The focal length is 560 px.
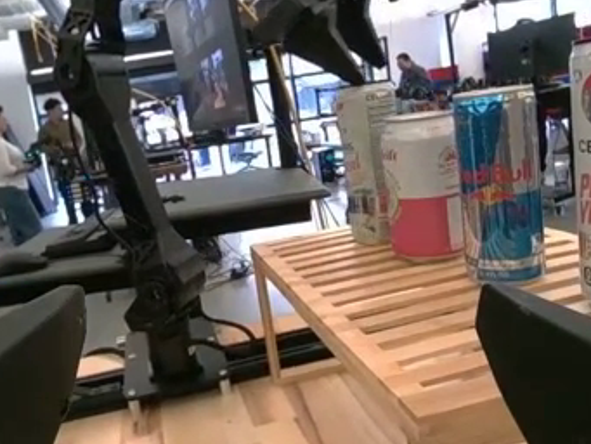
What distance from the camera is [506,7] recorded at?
5263 mm

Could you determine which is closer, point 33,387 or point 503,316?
point 33,387

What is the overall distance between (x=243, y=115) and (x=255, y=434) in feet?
2.062

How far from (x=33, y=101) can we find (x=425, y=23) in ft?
12.112

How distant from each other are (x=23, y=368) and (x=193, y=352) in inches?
24.44

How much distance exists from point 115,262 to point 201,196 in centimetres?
24.7

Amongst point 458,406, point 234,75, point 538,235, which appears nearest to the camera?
point 458,406

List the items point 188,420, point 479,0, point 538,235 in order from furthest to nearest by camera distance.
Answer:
point 479,0, point 188,420, point 538,235

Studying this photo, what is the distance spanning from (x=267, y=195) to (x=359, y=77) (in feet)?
2.050

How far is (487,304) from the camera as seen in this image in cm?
10.9

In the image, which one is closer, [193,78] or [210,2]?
[210,2]

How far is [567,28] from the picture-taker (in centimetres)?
374.5

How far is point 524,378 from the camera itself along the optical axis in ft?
0.321

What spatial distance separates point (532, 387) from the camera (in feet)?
0.313

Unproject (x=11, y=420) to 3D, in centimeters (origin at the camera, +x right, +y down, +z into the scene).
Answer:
(-4.0, 2.8, 7.5)

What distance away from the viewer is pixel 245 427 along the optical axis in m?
0.580

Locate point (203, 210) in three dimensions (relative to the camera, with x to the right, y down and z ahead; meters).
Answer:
(-0.182, -0.023, 1.084)

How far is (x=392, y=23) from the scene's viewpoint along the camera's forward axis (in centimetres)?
520.1

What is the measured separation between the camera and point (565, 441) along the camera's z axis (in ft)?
0.291

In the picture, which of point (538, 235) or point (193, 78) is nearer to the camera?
point (538, 235)

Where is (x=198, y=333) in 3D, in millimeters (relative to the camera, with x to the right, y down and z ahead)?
(-126, 143, 711)

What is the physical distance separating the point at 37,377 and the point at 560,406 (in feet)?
0.262

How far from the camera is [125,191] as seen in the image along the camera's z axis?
618 mm
